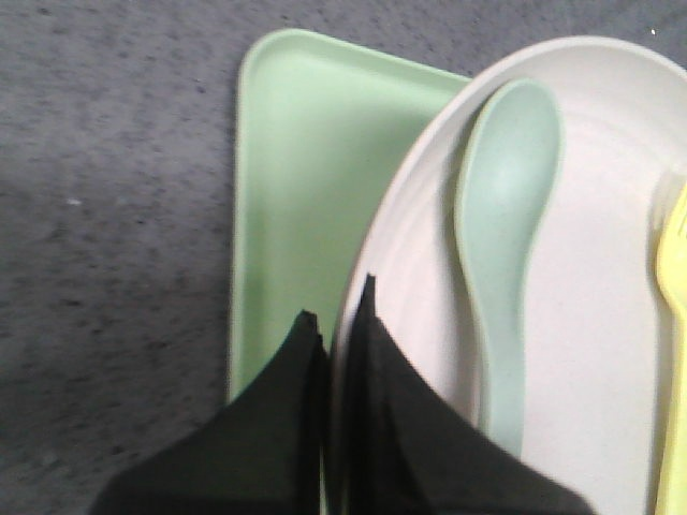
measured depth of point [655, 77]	0.174 metres.
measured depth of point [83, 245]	0.187 metres.
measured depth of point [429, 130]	0.127 metres.
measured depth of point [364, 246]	0.118 metres.
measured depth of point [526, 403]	0.167 metres.
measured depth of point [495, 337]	0.158 metres.
